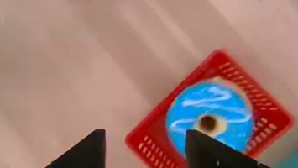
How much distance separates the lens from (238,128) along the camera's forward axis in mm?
268

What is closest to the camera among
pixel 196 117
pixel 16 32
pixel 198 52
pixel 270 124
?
pixel 196 117

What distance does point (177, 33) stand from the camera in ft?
1.19

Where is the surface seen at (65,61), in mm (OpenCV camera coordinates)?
(-120, -32, 384)

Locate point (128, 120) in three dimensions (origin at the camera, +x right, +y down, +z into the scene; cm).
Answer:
(-2.9, 5.1, 37.7)

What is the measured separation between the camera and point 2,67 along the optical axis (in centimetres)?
39.8

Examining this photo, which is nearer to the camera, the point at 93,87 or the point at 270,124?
the point at 270,124

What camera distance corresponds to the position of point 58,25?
38.3 centimetres

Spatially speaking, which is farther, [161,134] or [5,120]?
[5,120]

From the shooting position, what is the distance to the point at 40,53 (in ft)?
1.27

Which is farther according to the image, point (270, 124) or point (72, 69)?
point (72, 69)

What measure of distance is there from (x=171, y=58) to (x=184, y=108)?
10.7 cm

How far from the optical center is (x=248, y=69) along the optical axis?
353 millimetres

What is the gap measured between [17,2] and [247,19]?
12.53 inches

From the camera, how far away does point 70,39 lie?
38.1 centimetres

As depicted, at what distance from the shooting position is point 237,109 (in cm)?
26.8

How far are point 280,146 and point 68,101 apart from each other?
28.7 cm

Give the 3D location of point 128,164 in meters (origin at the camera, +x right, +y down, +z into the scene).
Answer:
(-0.029, 0.113, 0.380)

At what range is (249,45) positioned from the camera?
35.2cm

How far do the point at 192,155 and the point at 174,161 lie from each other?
0.810ft

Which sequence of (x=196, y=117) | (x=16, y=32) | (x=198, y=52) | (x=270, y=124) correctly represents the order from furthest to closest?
1. (x=16, y=32)
2. (x=198, y=52)
3. (x=270, y=124)
4. (x=196, y=117)

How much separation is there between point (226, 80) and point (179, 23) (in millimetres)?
102

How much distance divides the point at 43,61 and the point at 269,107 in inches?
11.90
